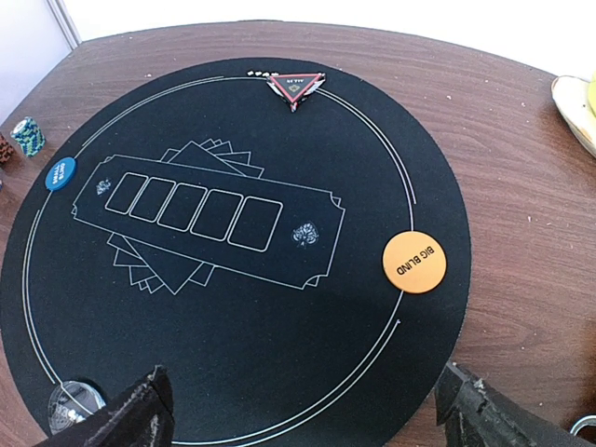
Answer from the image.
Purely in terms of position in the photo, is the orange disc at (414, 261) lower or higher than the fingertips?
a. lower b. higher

b. higher

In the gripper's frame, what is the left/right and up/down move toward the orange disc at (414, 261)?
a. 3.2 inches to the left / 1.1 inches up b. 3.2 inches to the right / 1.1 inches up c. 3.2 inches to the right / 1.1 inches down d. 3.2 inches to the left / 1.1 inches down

c. 3.2 inches to the right / 1.1 inches down

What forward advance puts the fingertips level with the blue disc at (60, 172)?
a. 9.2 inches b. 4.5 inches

a. 9.2 inches

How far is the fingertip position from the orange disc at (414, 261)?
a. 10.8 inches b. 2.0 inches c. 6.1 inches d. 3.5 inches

c. 6.1 inches

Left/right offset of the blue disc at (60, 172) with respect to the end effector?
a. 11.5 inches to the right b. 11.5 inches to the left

b. 11.5 inches to the left

